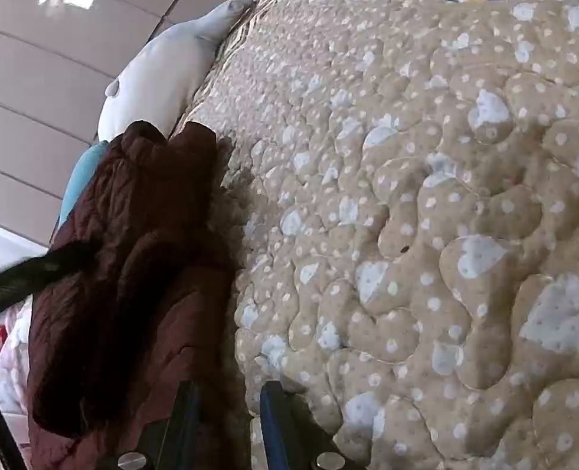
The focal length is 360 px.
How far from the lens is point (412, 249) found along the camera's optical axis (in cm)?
10.4

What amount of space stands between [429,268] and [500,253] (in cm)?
2.2

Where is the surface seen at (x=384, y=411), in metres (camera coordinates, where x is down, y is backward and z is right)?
(0.045, -0.085, 0.027)

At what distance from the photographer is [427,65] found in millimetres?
134

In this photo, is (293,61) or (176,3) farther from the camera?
(176,3)

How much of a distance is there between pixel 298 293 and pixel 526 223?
8.6 cm

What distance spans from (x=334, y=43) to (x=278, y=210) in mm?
135

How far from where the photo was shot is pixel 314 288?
0.13 m

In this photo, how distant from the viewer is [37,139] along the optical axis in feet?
5.72

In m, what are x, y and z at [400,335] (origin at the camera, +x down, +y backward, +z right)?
(0.026, -0.093, 0.031)

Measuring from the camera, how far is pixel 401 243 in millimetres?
108

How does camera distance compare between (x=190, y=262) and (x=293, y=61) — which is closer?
(x=190, y=262)

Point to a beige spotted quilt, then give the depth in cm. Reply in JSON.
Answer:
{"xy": [499, 245], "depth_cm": 8.1}

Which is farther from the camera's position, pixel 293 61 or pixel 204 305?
pixel 293 61

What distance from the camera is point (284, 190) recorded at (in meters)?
0.18

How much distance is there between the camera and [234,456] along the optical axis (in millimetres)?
116

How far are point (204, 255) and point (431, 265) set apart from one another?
0.14 m

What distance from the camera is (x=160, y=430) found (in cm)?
8.3
